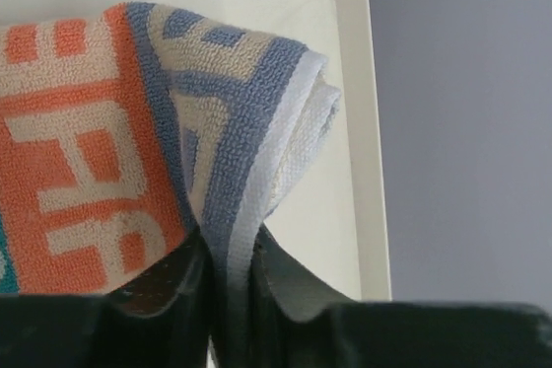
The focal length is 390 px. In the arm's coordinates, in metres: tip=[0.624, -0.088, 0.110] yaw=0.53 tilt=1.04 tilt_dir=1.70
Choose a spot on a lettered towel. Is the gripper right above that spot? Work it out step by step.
Lettered towel: pixel (72, 147)
Spot straight below the gripper: (178, 214)
Gap right in the picture ≈ -0.051 m
Gap up in the picture ≈ 0.028 m
Picture right, in the arm's axes = (cos(yaw), sin(yaw)) = (cos(0.53), sin(0.53)) = (0.863, 0.506)
Picture up, in the arm's axes = (-sin(yaw), cos(yaw)) = (-0.506, 0.863)
Move = gap right × picture right + gap up × picture up = -0.051 × (0.863, 0.506) + 0.028 × (-0.506, 0.863) = (-0.058, -0.002) m
Goal = tip + move = (0.624, -0.088) + (-0.058, -0.002) = (0.566, -0.090) m
Length of the move = √((-0.058)² + (-0.002)²) = 0.058 m
Lined up (within 0.02 m)? 0.058 ≥ 0.02, so no
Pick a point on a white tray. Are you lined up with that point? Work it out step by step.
White tray: pixel (358, 78)
Spot straight below the gripper: (178, 214)
Gap right in the picture ≈ 0.129 m
Gap up in the picture ≈ 0.087 m
Picture right, in the arm's axes = (cos(yaw), sin(yaw)) = (cos(0.53), sin(0.53)) = (0.863, 0.506)
Picture up, in the arm's axes = (-sin(yaw), cos(yaw)) = (-0.506, 0.863)
Move = gap right × picture right + gap up × picture up = 0.129 × (0.863, 0.506) + 0.087 × (-0.506, 0.863) = (0.067, 0.140) m
Goal = tip + move = (0.624, -0.088) + (0.067, 0.140) = (0.691, 0.052) m
Length of the move = √(0.067² + 0.140²) = 0.155 m
Lined up (within 0.02 m)? 0.155 ≥ 0.02, so no
